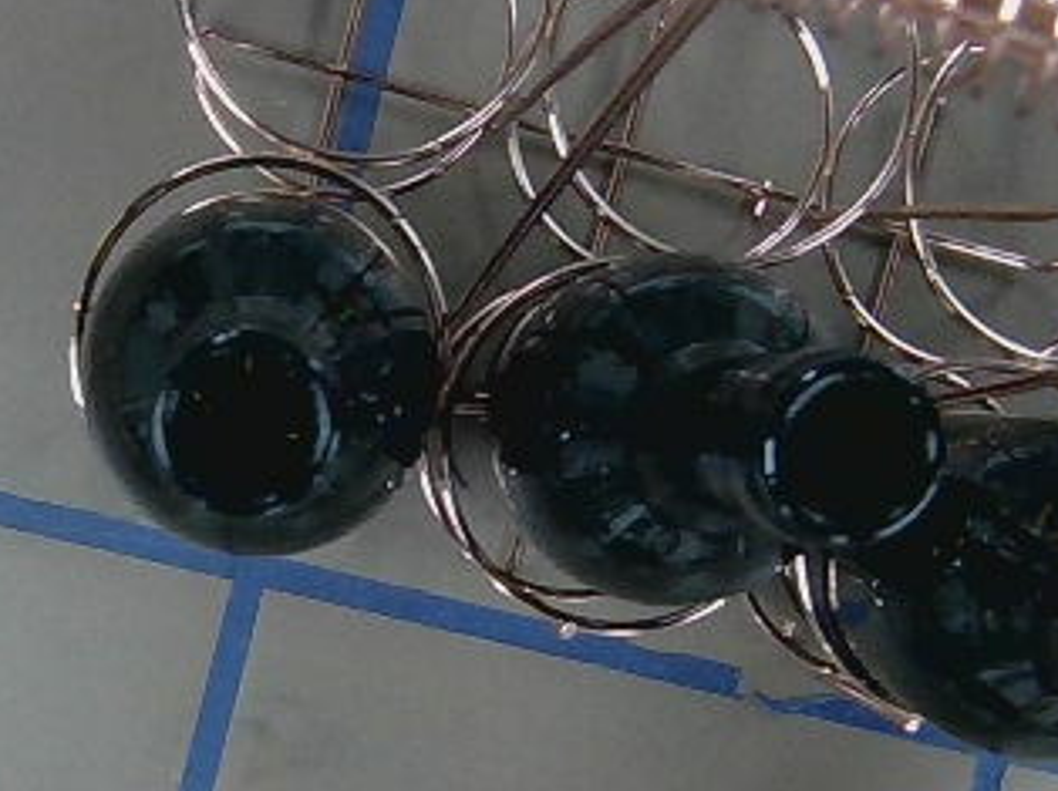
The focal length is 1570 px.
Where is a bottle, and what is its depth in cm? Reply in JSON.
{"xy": [682, 439], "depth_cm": 27.6}
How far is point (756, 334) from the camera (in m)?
0.300
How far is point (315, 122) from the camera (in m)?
0.465
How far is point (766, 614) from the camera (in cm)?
43.8
